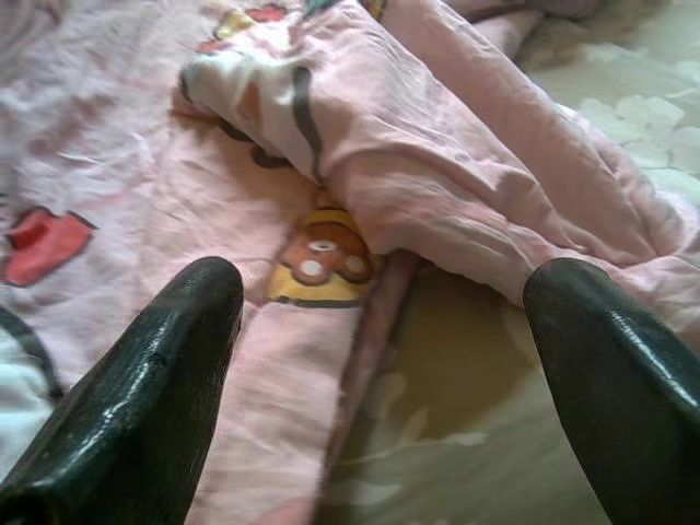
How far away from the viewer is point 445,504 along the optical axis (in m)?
0.21

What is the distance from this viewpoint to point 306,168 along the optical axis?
24.8 cm

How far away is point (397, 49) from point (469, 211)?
0.12m

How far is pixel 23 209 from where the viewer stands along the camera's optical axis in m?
0.33

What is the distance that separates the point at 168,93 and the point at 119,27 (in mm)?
132

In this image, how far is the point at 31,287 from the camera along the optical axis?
11.48 inches

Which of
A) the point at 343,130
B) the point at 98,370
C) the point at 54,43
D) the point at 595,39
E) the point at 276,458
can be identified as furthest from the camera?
the point at 54,43

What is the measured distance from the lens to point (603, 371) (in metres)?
0.07

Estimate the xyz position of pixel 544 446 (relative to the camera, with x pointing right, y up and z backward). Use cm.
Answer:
(9.1, -8.7, -21.0)

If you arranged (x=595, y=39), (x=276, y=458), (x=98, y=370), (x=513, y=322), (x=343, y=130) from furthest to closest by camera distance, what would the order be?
1. (x=595, y=39)
2. (x=513, y=322)
3. (x=343, y=130)
4. (x=276, y=458)
5. (x=98, y=370)

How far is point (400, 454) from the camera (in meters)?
0.21

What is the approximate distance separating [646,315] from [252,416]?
14.7 centimetres

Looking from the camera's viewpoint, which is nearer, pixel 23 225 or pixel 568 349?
pixel 568 349

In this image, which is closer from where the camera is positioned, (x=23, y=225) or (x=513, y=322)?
(x=513, y=322)

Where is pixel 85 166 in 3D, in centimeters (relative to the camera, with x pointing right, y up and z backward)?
(-21.4, 7.8, -35.8)

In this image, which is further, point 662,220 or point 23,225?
point 23,225

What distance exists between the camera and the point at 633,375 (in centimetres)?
6.5

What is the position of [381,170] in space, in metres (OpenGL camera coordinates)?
(0.014, 0.043, -0.205)

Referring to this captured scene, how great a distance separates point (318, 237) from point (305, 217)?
0.02m

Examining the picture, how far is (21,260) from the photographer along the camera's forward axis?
0.30m

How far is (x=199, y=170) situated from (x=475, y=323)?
0.655 ft

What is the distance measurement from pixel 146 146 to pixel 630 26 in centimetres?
43.7

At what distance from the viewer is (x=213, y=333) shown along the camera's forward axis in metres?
0.08
